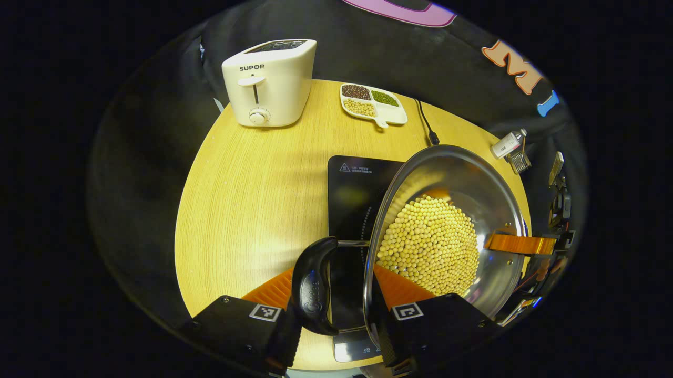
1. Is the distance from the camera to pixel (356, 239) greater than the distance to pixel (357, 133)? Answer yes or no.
No.
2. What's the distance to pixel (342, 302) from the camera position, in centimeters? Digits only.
13.9
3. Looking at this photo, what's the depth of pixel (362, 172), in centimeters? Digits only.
20.2
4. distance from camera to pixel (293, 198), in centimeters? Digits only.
21.7
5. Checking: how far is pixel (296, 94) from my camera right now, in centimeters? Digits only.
21.3
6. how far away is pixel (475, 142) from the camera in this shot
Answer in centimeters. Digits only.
39.8
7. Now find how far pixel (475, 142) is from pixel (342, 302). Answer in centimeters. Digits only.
61.3
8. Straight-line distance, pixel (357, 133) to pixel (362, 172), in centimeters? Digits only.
13.3
